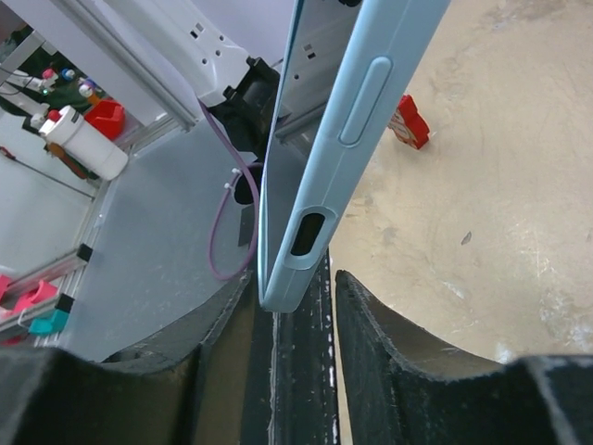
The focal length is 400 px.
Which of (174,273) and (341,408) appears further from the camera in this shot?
(174,273)

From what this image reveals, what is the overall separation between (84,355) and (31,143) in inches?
106.42

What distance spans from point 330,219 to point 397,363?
0.044m

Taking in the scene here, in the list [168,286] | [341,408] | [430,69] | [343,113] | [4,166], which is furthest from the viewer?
[4,166]

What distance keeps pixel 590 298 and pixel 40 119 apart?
173.5 centimetres

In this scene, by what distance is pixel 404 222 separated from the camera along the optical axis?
0.411m

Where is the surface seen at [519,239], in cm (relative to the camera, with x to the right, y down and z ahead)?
(18.6, 1.4, 33.4)

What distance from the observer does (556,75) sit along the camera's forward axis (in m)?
0.403

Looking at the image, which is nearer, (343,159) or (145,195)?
(343,159)

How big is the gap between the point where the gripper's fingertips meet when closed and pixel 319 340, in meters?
0.253

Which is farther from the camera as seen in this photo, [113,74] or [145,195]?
[113,74]

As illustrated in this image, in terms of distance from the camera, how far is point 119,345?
0.561 meters

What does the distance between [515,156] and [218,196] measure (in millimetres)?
412

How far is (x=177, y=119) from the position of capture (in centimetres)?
82.3

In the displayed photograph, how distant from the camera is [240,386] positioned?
99 mm

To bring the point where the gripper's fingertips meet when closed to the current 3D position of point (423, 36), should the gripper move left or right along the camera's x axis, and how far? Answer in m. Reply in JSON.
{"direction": "right", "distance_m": 0.025}

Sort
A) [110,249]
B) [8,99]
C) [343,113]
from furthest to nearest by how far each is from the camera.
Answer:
1. [8,99]
2. [110,249]
3. [343,113]

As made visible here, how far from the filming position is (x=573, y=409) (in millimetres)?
31

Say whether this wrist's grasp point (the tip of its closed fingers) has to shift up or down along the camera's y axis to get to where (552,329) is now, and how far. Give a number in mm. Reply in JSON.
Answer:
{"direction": "down", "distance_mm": 49}

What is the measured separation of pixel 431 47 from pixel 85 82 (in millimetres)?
1257

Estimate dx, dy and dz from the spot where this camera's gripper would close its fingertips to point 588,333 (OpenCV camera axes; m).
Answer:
(0.202, 0.048, 0.124)

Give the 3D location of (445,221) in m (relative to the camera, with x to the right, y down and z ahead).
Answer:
(0.142, -0.001, 0.384)

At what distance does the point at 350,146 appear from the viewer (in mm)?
86

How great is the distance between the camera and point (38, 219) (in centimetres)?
261.2

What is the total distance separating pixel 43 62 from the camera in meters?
1.302

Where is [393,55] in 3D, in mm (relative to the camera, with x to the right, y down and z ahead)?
(18, -30, 73)

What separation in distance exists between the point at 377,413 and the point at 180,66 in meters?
0.446
